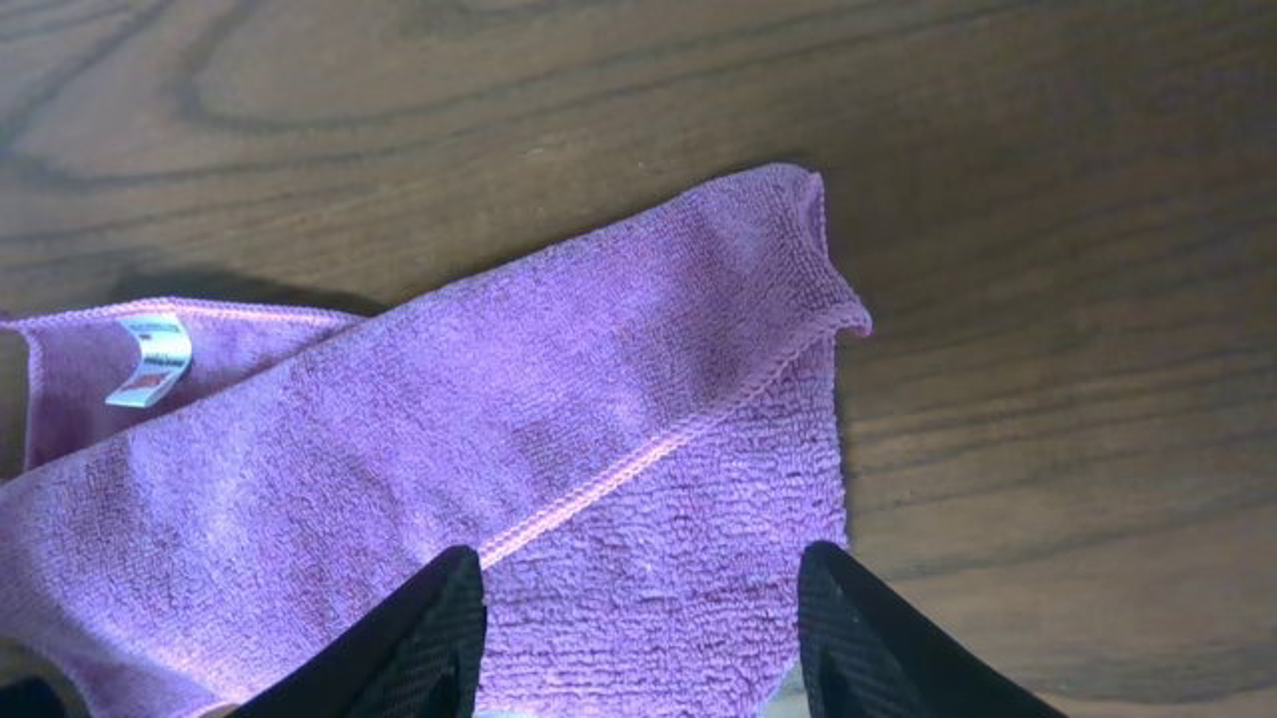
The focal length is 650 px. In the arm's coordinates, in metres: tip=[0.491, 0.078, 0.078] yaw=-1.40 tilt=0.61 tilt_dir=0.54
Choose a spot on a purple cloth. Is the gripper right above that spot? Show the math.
Purple cloth: pixel (569, 417)
Spot straight below the gripper: (707, 525)
Error right in the picture ≈ -0.038 m
Error up in the picture ≈ 0.029 m
Picture right, in the arm's axes = (cos(yaw), sin(yaw)) = (cos(-1.40), sin(-1.40)) = (0.170, -0.985)
Picture up, in the arm's axes = (-sin(yaw), cos(yaw)) = (0.985, 0.170)
Move = error right × picture right + error up × picture up = -0.038 × (0.170, -0.985) + 0.029 × (0.985, 0.170) = (0.022, 0.042) m
Goal = tip + move = (0.491, 0.078) + (0.022, 0.042) = (0.513, 0.120) m
Length of the move = √(0.022² + 0.042²) = 0.047 m
Lined up (within 0.02 m)? 0.047 ≥ 0.02, so no
